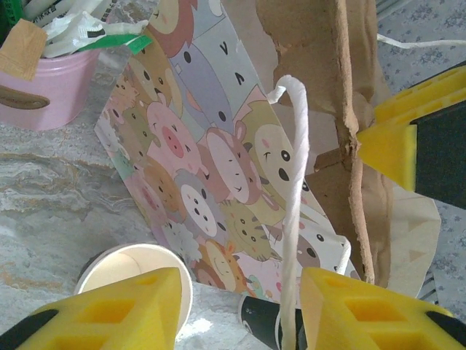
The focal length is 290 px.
Using camera axes x right, y down, z forward, what displacement in centimeters would take the gripper's fingertips to the paper cup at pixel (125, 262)?
(-12.3, 6.0, 21.9)
